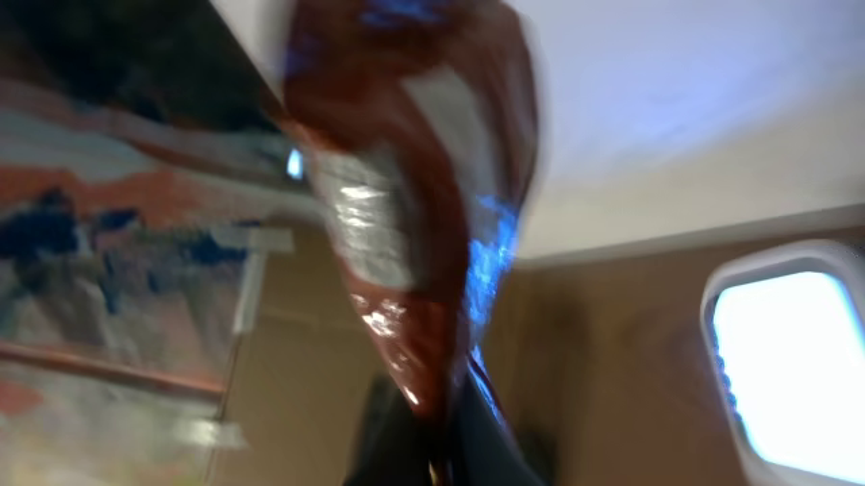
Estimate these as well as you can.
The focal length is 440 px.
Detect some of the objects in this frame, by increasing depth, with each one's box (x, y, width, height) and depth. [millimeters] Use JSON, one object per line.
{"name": "white framed bright screen", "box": [703, 242, 162, 244], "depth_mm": 198}
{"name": "colorful abstract painting", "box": [0, 363, 216, 123], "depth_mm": 951}
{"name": "colorful abstract painting", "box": [0, 189, 246, 194], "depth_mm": 973}

